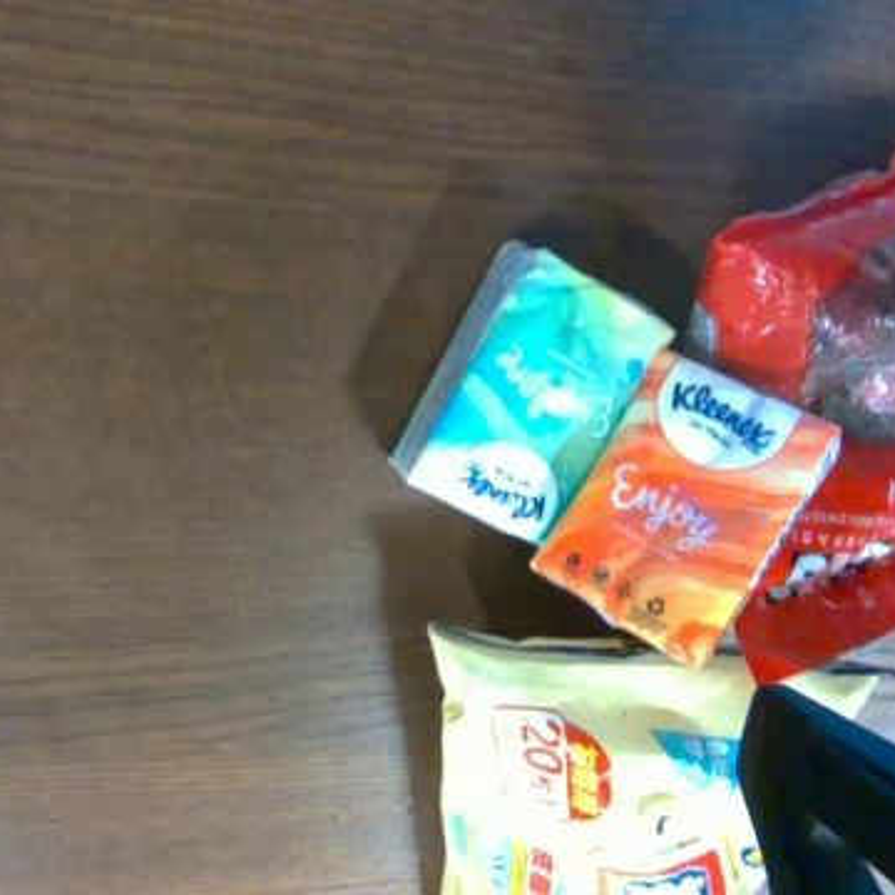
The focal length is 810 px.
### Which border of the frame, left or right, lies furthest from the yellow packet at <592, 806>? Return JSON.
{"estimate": "left"}

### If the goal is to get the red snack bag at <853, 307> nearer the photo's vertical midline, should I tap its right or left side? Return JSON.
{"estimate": "right"}

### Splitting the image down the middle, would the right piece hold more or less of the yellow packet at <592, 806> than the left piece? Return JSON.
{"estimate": "more"}

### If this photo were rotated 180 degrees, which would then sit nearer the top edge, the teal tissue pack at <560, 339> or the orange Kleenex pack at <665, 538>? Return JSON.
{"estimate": "the orange Kleenex pack"}

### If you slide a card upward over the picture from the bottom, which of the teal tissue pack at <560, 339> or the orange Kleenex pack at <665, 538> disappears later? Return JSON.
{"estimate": "the teal tissue pack"}

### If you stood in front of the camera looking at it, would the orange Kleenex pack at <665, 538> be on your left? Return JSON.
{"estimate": "yes"}

